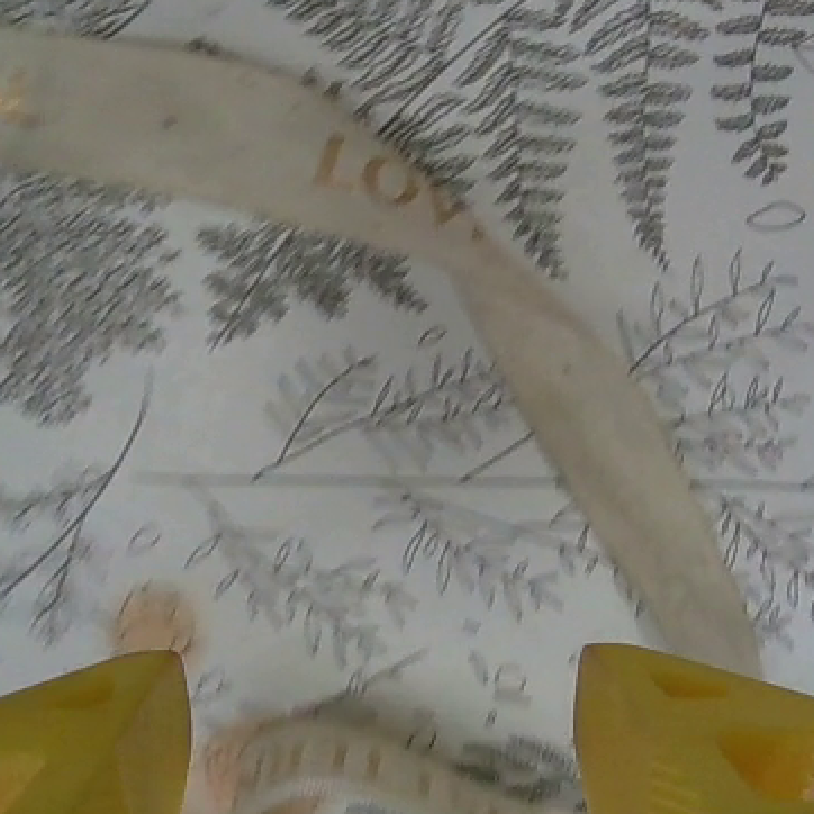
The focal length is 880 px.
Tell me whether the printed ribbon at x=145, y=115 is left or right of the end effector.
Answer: Left.
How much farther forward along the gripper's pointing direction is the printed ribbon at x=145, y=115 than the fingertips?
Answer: Approx. 9.2 cm.
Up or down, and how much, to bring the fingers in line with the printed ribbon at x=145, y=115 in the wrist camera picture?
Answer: Up by 4.4 cm.
